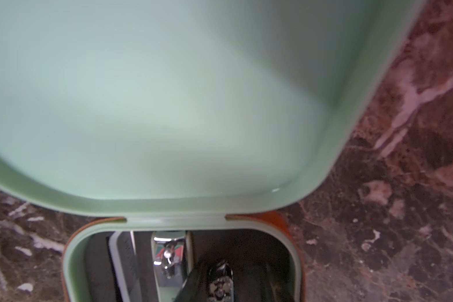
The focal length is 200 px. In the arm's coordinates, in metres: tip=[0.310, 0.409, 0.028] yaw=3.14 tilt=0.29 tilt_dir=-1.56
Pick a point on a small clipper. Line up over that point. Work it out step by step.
Small clipper: pixel (221, 289)
Where the gripper would land: (232, 271)
Offset right in the picture ~ -0.006 m
Offset up in the picture ~ -0.008 m
Picture right, in the arm's axes = (cos(yaw), sin(yaw)) = (cos(3.14), sin(3.14)) = (-1.000, 0.002)
Picture up, in the arm's axes = (-sin(yaw), cos(yaw)) = (-0.002, -1.000)
Move = offset right * picture right + offset up * picture up = -0.006 * (-1.000, 0.002) + (-0.008) * (-0.002, -1.000) = (0.006, 0.008) m
Target = tip + move = (0.310, 0.409) + (0.006, 0.008) = (0.316, 0.417) m
Length of the move = sqrt(0.006**2 + 0.008**2) = 0.010 m
Lined up already (within 0.02 m)? 0.010 < 0.02, so yes
